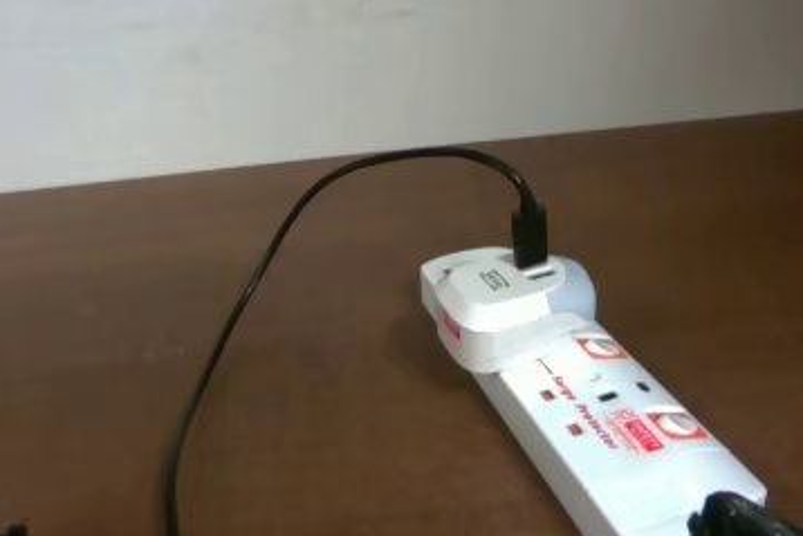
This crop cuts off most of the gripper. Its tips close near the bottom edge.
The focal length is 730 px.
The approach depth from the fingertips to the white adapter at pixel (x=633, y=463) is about 14.8 cm.
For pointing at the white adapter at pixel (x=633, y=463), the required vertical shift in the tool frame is down.
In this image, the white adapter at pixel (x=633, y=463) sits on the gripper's right.
